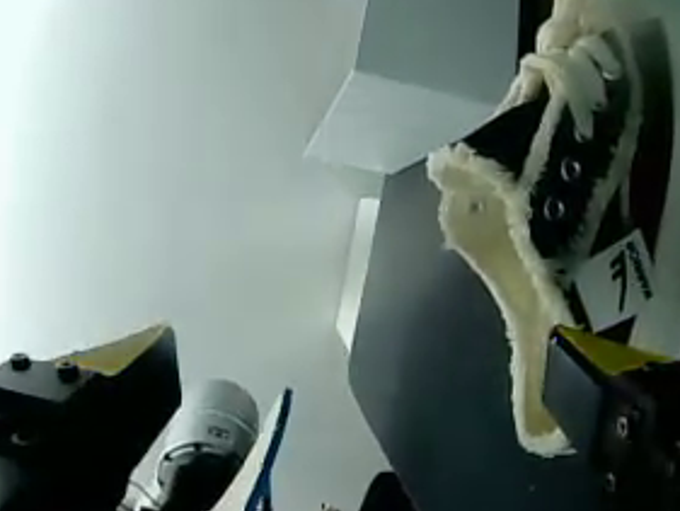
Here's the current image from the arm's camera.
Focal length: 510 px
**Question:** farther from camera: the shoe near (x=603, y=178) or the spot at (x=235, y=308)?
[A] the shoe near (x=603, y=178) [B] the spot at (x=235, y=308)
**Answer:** B

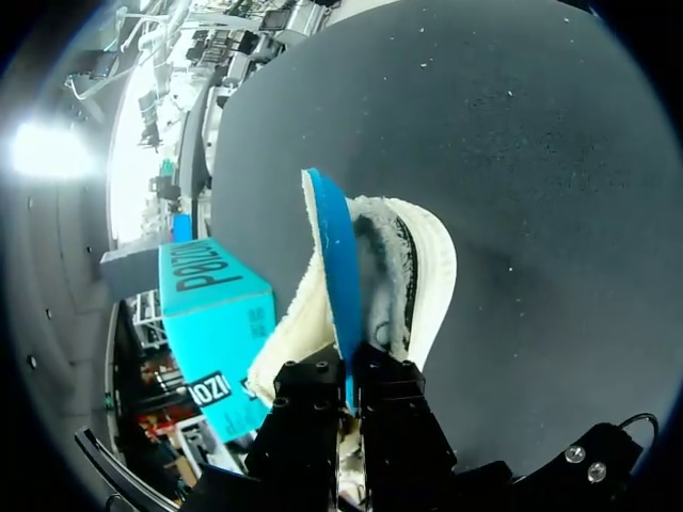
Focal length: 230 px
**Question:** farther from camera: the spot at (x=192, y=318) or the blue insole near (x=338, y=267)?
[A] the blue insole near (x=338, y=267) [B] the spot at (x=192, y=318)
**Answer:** B

